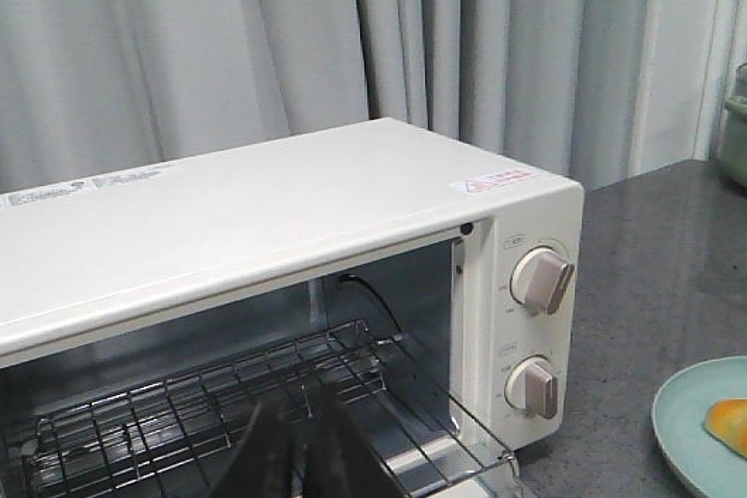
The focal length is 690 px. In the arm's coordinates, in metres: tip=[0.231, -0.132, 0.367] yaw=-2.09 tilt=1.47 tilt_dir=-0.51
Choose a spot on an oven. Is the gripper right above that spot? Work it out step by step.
Oven: at (215, 227)
Going straight down, the gripper lands: below the picture
Gap right in the picture ~ -0.046 m
Gap up in the picture ~ 0.248 m
Picture right, in the arm's axes = (cos(yaw), sin(yaw)) = (cos(-2.09), sin(-2.09)) = (-0.496, -0.868)
Picture up, in the arm's axes = (-sin(yaw), cos(yaw)) = (0.868, -0.496)
Move = gap right * picture right + gap up * picture up = -0.046 * (-0.496, -0.868) + 0.248 * (0.868, -0.496) = (0.238, -0.083) m
New position = tip + move = (0.231, -0.132) + (0.238, -0.083) = (0.469, -0.215) m
Distance to move = sqrt(0.238**2 + (-0.083)**2) = 0.252 m
Lined up (within 0.02 m)? 0.252 >= 0.02, so no
